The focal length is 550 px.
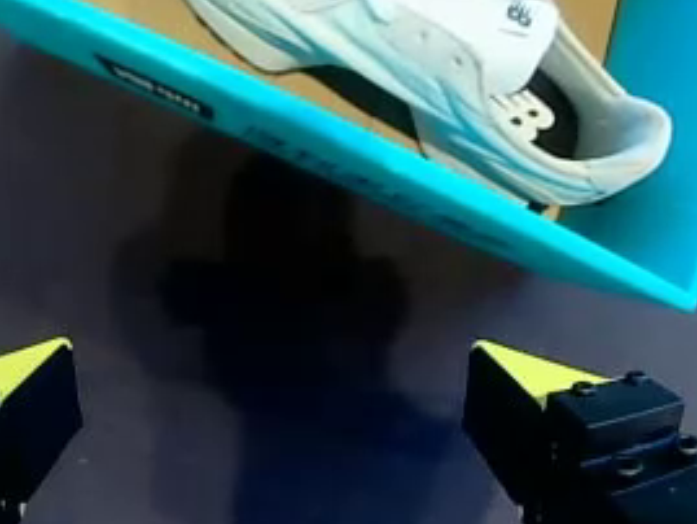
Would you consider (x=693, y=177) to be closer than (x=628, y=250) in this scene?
Yes

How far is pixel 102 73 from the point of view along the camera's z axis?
0.830 feet

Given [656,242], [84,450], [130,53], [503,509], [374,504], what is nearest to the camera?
[130,53]

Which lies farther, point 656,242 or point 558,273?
point 558,273

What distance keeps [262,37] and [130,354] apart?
0.639 feet

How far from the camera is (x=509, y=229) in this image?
0.675 feet

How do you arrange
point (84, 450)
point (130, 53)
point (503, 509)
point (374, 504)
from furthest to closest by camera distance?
point (503, 509), point (374, 504), point (84, 450), point (130, 53)

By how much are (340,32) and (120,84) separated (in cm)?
12.7

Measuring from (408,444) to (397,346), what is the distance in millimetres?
73

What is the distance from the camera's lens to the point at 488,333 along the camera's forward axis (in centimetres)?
35.5

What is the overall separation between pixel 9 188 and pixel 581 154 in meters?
0.329

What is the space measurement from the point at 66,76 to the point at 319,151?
0.170m

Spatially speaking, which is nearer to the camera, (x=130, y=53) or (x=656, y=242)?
(x=130, y=53)

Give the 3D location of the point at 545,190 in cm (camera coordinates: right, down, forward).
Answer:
(10.1, -3.3, 26.5)

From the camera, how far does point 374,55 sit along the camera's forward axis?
0.741ft

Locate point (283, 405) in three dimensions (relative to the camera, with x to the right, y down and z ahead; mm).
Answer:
(-38, 90, 329)

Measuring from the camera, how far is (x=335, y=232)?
12.59 inches

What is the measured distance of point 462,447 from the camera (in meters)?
0.365

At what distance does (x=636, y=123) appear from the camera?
238 mm

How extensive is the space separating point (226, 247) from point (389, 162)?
6.07 inches

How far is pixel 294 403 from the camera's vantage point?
0.330 meters

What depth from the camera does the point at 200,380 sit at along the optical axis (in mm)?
314

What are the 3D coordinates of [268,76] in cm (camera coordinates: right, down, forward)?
(-4.5, -10.5, 29.4)
